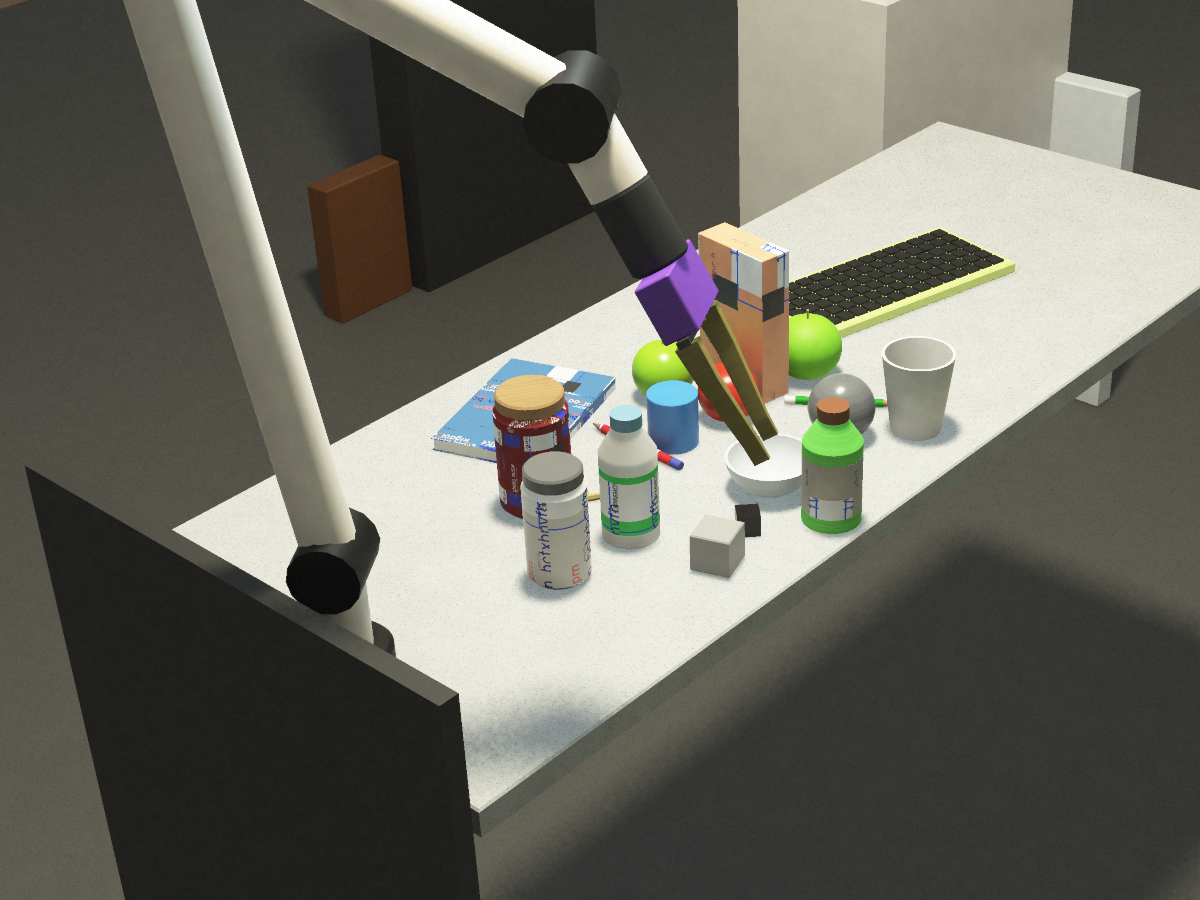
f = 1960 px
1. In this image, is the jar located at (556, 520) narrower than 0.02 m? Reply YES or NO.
NO
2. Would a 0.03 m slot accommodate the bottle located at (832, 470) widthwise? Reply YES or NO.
NO
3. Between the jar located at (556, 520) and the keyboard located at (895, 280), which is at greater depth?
the keyboard
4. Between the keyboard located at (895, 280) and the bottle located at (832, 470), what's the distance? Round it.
about 0.5 m
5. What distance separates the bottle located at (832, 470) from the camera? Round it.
about 1.8 m
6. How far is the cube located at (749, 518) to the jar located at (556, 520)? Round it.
about 0.2 m
